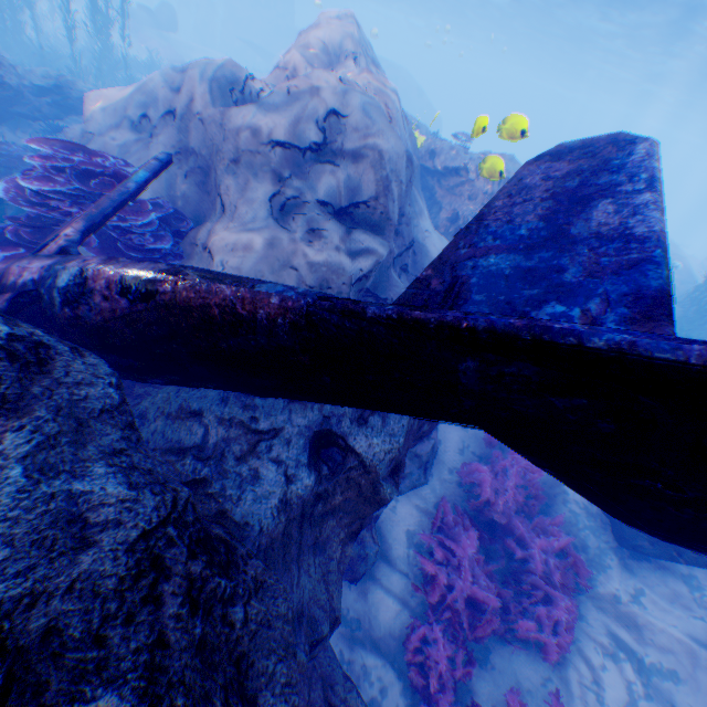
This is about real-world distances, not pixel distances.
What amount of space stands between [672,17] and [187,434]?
35.3 metres

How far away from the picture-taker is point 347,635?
5234 millimetres

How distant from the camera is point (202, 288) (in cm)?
211

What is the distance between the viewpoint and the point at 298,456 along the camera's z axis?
3.46 m

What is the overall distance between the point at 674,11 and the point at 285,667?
3505 centimetres

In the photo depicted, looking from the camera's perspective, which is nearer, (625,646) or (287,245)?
(287,245)

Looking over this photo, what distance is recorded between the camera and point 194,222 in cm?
676

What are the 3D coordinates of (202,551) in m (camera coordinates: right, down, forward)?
(-0.91, 1.20, 2.14)

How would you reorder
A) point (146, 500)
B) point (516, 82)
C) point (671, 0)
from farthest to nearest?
point (516, 82) → point (671, 0) → point (146, 500)

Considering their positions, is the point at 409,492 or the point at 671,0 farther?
the point at 671,0

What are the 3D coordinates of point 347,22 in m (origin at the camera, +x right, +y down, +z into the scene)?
(-0.17, -9.41, 10.05)

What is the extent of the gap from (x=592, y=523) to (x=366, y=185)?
7954mm

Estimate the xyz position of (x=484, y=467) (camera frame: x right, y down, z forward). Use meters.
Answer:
(2.59, 2.26, 6.99)

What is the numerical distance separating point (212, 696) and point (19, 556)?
1.15 metres

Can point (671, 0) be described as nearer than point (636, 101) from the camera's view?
Yes

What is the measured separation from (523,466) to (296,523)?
19.1 ft

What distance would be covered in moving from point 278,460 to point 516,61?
67891mm

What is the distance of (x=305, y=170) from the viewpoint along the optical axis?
5867 millimetres

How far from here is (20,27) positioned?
14.5 meters

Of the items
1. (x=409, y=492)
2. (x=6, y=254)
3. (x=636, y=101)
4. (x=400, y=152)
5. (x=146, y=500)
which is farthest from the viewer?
(x=636, y=101)

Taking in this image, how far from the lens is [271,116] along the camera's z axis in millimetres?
5770

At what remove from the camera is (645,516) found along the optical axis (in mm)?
2008

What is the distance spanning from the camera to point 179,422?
11.1 ft
